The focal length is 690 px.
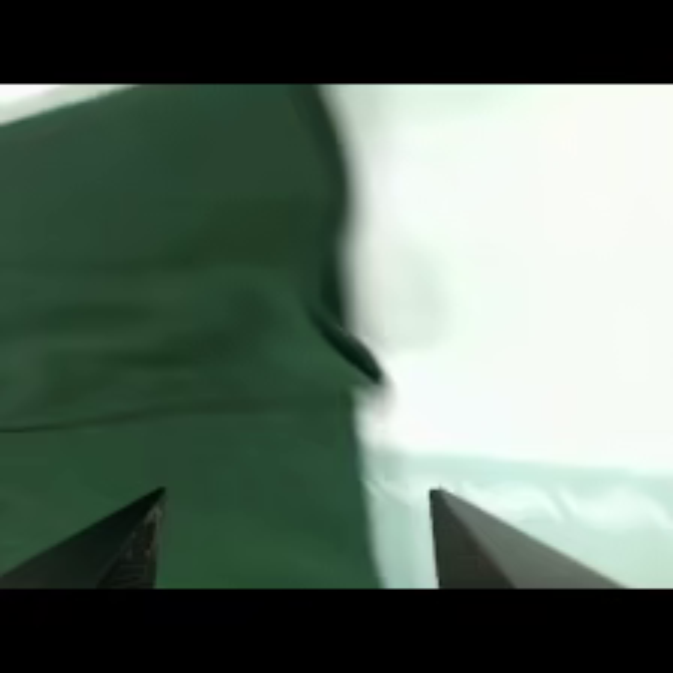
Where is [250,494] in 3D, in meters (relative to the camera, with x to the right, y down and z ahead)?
(-0.019, 0.057, 0.323)

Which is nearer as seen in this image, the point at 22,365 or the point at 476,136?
the point at 476,136

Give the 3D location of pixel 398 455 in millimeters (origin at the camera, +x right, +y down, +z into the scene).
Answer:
(44, 34, 286)

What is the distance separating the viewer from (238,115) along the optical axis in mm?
265

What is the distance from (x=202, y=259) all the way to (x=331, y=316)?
0.062m

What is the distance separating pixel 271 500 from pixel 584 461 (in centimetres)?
13.8

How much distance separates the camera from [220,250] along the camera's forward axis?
0.944ft

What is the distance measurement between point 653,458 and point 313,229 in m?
0.146

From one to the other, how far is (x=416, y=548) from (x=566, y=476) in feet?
0.246

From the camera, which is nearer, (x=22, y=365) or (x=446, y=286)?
(x=446, y=286)

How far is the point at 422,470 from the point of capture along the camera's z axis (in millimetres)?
283

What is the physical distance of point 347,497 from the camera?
12.00 inches

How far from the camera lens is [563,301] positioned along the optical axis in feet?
0.766

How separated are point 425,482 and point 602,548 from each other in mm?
69

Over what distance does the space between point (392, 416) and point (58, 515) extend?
0.207m

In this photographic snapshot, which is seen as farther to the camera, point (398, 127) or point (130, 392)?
point (130, 392)

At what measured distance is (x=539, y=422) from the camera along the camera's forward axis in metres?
0.251

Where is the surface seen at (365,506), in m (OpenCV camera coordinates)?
(0.032, 0.058, 0.303)

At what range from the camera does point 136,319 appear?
12.50 inches

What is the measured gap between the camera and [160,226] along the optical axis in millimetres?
297

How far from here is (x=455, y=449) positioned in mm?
272
